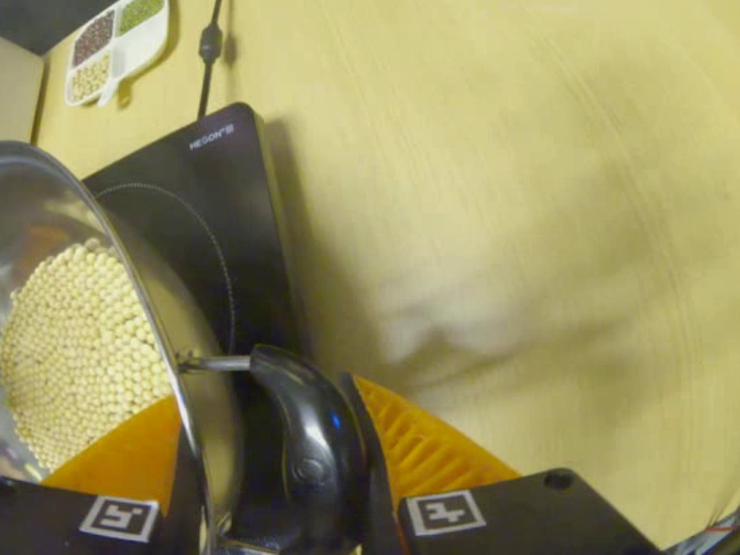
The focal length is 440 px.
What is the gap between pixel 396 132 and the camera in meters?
0.269

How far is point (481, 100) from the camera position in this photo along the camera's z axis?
0.256 metres

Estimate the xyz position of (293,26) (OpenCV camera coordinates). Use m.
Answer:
(-0.055, -0.237, 0.300)

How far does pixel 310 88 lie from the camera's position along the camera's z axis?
0.290 metres

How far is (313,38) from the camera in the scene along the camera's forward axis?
0.963 ft

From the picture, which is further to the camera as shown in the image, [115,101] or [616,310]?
[115,101]

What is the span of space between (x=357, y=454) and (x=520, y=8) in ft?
1.088

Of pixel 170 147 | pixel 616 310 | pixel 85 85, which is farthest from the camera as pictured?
pixel 85 85

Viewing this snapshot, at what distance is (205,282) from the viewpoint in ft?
0.764

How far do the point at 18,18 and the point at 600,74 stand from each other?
0.649 m

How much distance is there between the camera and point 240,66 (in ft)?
1.014

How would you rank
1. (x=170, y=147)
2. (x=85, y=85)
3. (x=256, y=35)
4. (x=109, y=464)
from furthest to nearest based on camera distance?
(x=85, y=85), (x=256, y=35), (x=170, y=147), (x=109, y=464)

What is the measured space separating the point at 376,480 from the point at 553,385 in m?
0.172

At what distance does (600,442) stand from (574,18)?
1.045 ft

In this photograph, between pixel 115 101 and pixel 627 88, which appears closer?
pixel 627 88

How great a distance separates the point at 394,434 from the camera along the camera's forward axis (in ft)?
0.383

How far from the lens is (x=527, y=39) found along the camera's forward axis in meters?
0.249

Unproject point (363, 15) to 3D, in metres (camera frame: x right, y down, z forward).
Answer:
(0.006, -0.232, 0.284)

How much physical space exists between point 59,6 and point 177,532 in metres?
0.620

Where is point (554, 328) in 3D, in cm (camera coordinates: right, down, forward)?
(10.7, 3.6, 23.3)

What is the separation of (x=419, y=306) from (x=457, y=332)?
2.9cm

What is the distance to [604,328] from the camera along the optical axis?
224 mm

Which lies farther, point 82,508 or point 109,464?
point 109,464
